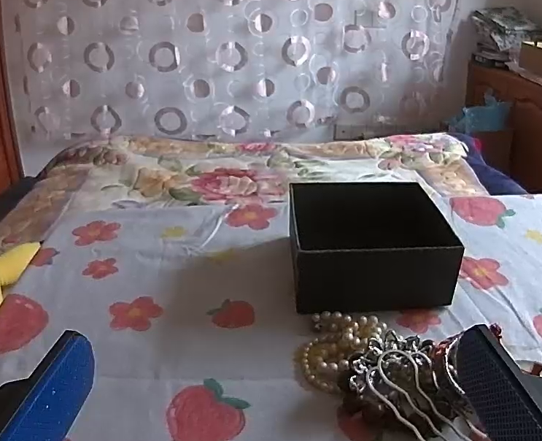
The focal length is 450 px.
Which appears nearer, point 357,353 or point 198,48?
point 357,353

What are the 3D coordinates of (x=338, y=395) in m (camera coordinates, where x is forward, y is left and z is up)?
(0.269, -0.043, -0.112)

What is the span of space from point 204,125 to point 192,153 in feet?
2.593

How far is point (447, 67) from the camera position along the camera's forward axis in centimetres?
217.1

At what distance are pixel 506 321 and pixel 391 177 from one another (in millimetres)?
1031

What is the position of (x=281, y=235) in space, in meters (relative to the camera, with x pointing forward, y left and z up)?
(0.453, -0.010, -0.015)

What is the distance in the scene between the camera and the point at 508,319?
32.3 centimetres

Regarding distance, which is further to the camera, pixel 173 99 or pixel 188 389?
pixel 173 99

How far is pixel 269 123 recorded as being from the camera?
223.8 cm

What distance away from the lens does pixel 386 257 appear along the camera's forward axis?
0.316m

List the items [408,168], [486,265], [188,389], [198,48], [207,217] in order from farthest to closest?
[198,48], [408,168], [207,217], [486,265], [188,389]

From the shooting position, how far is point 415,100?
7.299 ft

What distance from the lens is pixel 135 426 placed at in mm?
245

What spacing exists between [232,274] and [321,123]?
1.976 meters

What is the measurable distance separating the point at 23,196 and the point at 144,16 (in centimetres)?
120.8

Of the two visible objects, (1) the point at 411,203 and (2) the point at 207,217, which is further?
(2) the point at 207,217

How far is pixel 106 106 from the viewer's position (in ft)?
6.876

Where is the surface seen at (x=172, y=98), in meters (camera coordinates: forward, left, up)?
(2.119, 0.486, 0.598)

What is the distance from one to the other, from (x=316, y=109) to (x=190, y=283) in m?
1.974

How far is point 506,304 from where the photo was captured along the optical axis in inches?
13.36

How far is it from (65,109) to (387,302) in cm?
216.0

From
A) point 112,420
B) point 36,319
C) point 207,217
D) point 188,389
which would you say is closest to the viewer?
point 112,420

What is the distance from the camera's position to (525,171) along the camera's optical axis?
5.931 ft
